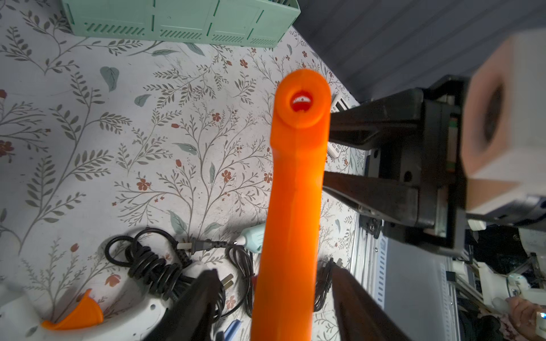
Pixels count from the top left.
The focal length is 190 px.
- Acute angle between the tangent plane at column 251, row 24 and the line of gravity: 0°
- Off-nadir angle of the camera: 37°
